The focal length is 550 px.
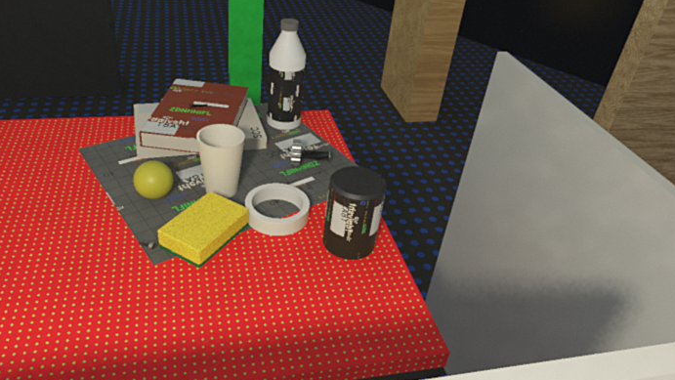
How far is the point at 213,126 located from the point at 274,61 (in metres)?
0.199

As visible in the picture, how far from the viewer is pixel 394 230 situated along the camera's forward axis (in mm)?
1916

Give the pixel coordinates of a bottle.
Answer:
[286,78]

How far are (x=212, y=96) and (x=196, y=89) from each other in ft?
0.129

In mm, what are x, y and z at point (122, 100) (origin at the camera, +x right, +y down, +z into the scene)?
(-978, -409, 2448)

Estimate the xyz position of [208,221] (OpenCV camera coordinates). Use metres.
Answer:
(-0.174, 0.042, 0.736)

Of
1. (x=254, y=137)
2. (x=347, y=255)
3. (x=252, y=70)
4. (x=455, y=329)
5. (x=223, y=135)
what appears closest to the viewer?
(x=347, y=255)

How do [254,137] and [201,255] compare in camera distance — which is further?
[254,137]

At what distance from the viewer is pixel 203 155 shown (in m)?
0.782

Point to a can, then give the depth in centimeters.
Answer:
(353, 212), 69.9 centimeters

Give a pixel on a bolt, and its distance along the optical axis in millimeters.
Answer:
(305, 154), 902 millimeters

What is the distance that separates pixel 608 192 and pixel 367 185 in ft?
1.352

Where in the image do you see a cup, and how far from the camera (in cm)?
(221, 159), 77.7 cm

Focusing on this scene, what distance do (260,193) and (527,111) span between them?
54.8 centimetres

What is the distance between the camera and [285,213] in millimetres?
817

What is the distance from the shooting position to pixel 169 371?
58.1cm

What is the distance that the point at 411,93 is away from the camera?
2.470m

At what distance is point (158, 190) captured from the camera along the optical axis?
0.783m

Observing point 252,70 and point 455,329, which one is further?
point 252,70

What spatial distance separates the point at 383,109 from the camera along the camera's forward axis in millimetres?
2639

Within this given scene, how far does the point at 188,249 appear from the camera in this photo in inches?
27.43
